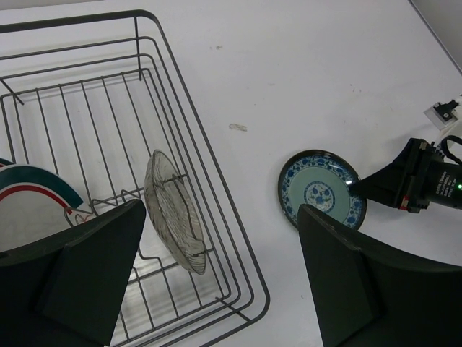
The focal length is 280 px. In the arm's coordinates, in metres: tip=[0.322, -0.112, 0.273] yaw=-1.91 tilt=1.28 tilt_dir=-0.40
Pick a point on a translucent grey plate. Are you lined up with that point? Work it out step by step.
Translucent grey plate: pixel (180, 211)
Going straight down, the gripper lands at: (188, 260)
Gap right in the picture ≈ -0.016 m
Gap up in the picture ≈ 0.067 m
Picture right, in the arm's axes = (cos(yaw), sin(yaw)) = (cos(-1.91), sin(-1.91)) = (-0.333, -0.943)
Picture up, in the arm's axes = (-sin(yaw), cos(yaw)) = (0.943, -0.333)
Move = gap right × picture right + gap up × picture up = -0.016 × (-0.333, -0.943) + 0.067 × (0.943, -0.333) = (0.069, -0.007) m
New position = tip + move = (0.322, -0.112) + (0.069, -0.007) = (0.391, -0.119) m
Distance to move = √(0.069² + (-0.007)²) = 0.069 m
Lined up (within 0.02 m)? 0.069 ≥ 0.02, so no
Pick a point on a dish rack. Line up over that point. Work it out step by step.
Dish rack: pixel (97, 97)
Going straight down, the gripper lands at: (188, 260)
Gap right in the picture ≈ -0.160 m
Gap up in the picture ≈ 0.239 m
Picture right, in the arm's axes = (cos(yaw), sin(yaw)) = (cos(-1.91), sin(-1.91)) = (-0.333, -0.943)
Picture up, in the arm's axes = (-sin(yaw), cos(yaw)) = (0.943, -0.333)
Move = gap right × picture right + gap up × picture up = -0.160 × (-0.333, -0.943) + 0.239 × (0.943, -0.333) = (0.279, 0.071) m
New position = tip + move = (0.322, -0.112) + (0.279, 0.071) = (0.601, -0.041) m
Distance to move = √(0.279² + 0.071²) = 0.288 m
Lined up already (within 0.02 m)? 0.288 ≥ 0.02, so no
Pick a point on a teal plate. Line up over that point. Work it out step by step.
Teal plate: pixel (315, 178)
Going straight down, the gripper lands at: (188, 260)
Gap right in the picture ≈ 0.195 m
Gap up in the picture ≈ 0.132 m
Picture right, in the arm's axes = (cos(yaw), sin(yaw)) = (cos(-1.91), sin(-1.91)) = (-0.333, -0.943)
Picture up, in the arm's axes = (-sin(yaw), cos(yaw)) = (0.943, -0.333)
Move = gap right × picture right + gap up × picture up = 0.195 × (-0.333, -0.943) + 0.132 × (0.943, -0.333) = (0.060, -0.228) m
New position = tip + move = (0.322, -0.112) + (0.060, -0.228) = (0.382, -0.340) m
Distance to move = √(0.060² + (-0.228)²) = 0.236 m
Lined up already (within 0.02 m)? 0.236 ≥ 0.02, so no
